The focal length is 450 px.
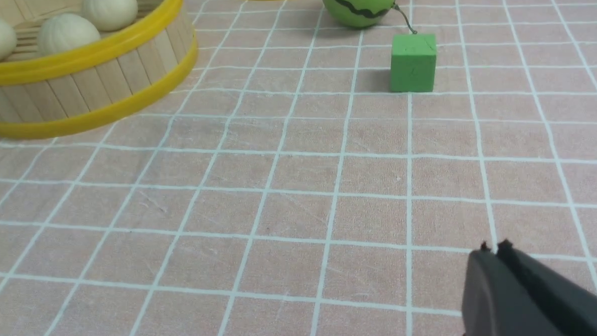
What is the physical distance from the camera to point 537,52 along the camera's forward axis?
15.98 inches

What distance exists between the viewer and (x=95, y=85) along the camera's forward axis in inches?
14.96

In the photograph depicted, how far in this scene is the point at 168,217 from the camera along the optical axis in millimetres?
310

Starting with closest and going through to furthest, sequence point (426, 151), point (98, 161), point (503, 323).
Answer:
point (503, 323), point (426, 151), point (98, 161)

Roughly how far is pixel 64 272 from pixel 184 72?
0.22 m

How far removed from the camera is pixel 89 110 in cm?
39.0

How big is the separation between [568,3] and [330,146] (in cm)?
32.4

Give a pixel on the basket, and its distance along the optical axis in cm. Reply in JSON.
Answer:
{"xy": [84, 60], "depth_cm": 36.5}

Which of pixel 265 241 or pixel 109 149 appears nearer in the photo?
pixel 265 241

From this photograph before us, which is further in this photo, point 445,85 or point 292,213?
point 445,85

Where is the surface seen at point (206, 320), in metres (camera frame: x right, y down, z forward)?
(-0.050, 0.083, 0.249)

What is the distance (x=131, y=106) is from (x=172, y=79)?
47 millimetres

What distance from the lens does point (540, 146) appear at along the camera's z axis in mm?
315

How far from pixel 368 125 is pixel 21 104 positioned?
27.8 centimetres

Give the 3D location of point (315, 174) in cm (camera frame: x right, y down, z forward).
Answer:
(1.2, 0.4, 32.3)

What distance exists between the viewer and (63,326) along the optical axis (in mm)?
259

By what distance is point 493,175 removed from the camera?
301mm

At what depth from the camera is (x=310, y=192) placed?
310 millimetres
